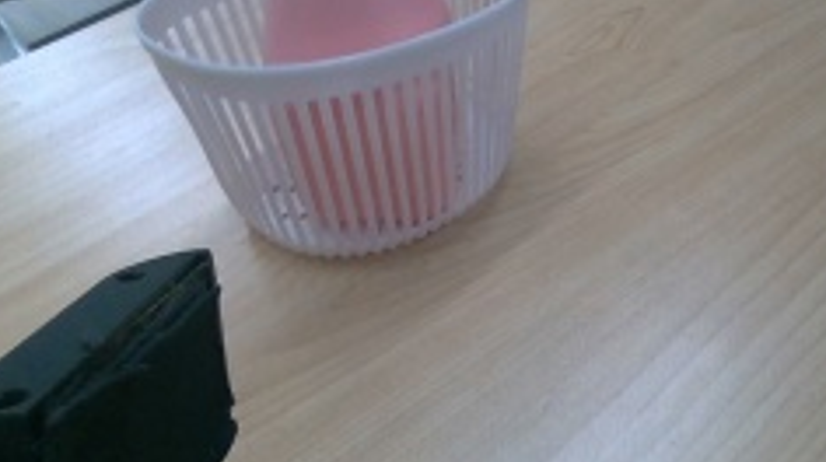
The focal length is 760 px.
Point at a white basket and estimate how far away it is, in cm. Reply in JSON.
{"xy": [355, 145], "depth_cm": 26.0}
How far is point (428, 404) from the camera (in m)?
0.268
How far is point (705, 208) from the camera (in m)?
0.322
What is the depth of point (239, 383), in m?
0.276
